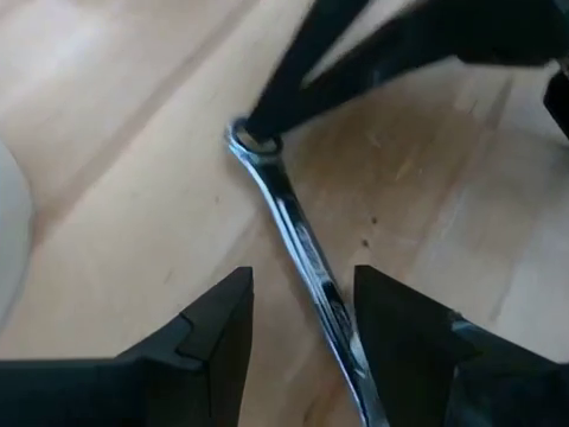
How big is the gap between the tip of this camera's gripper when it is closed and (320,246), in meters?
0.017

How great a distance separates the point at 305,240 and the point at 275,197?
0.055 ft

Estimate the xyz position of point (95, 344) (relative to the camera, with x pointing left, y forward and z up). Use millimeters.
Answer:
(54, 106, -37)

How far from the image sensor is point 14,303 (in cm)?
10.7

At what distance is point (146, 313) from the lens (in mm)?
110

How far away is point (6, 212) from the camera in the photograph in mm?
104

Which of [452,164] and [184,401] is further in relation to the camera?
[452,164]

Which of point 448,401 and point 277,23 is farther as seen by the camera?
point 277,23

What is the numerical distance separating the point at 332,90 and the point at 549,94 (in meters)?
0.074

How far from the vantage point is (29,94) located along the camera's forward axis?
0.131 meters

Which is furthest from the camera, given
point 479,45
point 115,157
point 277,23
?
point 277,23

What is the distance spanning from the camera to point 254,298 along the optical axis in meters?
0.104

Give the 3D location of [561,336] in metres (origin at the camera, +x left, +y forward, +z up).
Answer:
(-0.085, 0.121, -0.038)

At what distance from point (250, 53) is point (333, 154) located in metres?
0.052

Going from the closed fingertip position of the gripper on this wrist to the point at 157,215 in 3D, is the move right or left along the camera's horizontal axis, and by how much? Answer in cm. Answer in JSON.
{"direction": "left", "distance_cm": 4.6}

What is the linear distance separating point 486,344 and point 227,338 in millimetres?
45

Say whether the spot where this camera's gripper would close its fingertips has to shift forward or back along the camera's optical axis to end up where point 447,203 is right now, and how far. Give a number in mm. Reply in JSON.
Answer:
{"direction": "forward", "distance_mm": 24}

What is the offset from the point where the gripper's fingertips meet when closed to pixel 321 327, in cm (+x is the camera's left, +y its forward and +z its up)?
(-0.6, 0.5, -1.5)

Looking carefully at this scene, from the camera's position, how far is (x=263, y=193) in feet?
0.416

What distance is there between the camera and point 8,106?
5.05 inches

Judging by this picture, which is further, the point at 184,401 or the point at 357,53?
the point at 357,53

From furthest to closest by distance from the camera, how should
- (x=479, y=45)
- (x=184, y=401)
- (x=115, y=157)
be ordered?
1. (x=115, y=157)
2. (x=479, y=45)
3. (x=184, y=401)

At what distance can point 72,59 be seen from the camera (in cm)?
13.8

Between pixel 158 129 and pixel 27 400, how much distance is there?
0.362ft

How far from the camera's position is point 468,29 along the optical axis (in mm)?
101

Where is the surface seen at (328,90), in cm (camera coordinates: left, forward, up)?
(-1.4, 12.1, 3.9)

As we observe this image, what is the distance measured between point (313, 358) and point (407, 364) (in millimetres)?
41
